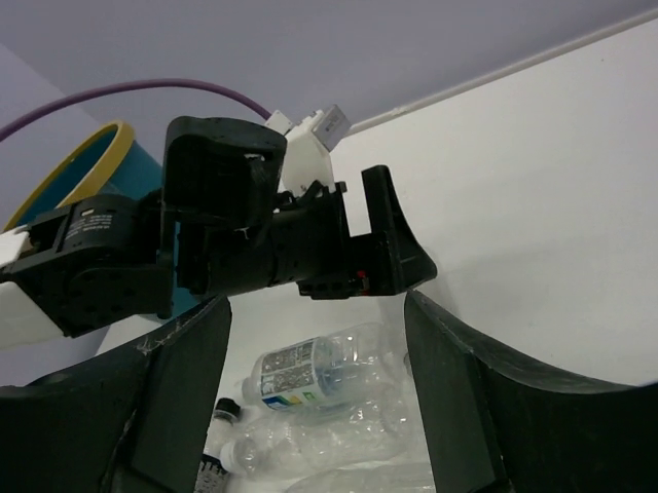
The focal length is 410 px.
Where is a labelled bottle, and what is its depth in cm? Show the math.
Pixel: (321, 372)
Edges: (311, 339), (330, 408)
Apparent size = sqrt((330 - 311)^2 + (408 - 339)^2) = 72 px
Real size: about 7.1 cm
Distance from the camera = focal length * real size / apparent size = 410 * 7.1 / 72 = 40.4 cm
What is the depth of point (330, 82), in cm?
73.7
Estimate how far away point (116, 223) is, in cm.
24.6
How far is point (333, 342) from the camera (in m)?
0.42
